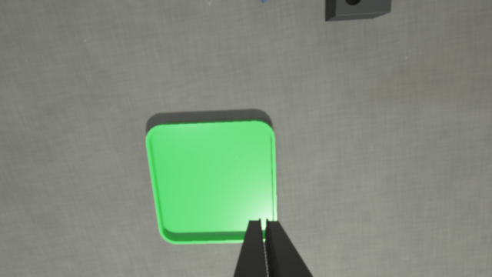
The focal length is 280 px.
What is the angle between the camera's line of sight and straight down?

about 16°

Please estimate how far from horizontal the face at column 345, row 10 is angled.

about 1°

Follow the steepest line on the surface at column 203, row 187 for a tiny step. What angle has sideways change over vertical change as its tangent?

about 90°

